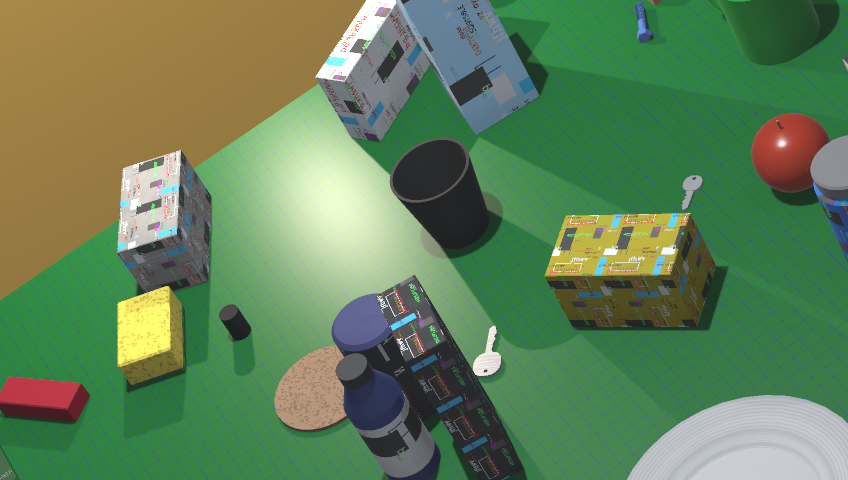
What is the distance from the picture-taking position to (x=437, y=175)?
2974 mm

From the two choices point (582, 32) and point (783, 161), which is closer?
point (783, 161)

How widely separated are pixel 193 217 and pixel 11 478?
4.186 ft

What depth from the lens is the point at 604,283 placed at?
2.766 meters

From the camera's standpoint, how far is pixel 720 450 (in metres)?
2.665

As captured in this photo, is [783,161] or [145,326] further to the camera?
[145,326]

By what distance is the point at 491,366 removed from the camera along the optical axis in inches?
111.77

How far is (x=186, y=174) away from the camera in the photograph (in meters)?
3.098

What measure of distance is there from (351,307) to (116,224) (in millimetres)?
475

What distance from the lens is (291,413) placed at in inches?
114.15

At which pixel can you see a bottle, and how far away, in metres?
(387, 421), 2.724 metres

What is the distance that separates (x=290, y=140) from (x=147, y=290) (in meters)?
0.223

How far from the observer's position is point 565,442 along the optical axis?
2748mm

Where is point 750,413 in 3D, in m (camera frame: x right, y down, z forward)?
(0.282, 0.150, 2.670)

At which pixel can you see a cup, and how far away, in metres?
[442,191], 2.985 metres

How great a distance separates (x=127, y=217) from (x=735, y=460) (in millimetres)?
728

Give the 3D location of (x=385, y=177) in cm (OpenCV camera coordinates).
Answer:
(-3.8, -6.2, 307.0)

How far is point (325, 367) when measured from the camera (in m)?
2.922
